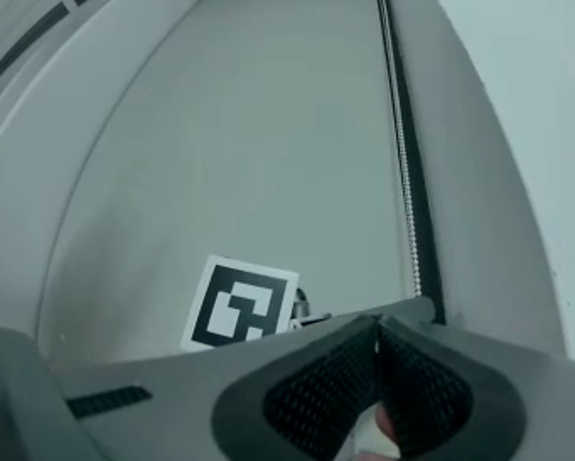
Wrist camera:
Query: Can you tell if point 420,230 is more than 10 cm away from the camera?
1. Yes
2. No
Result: 1. Yes
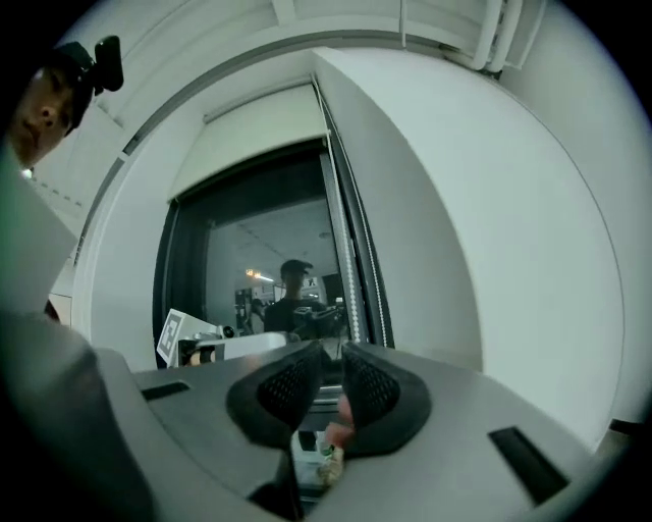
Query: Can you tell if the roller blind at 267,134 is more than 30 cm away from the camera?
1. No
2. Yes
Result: 2. Yes
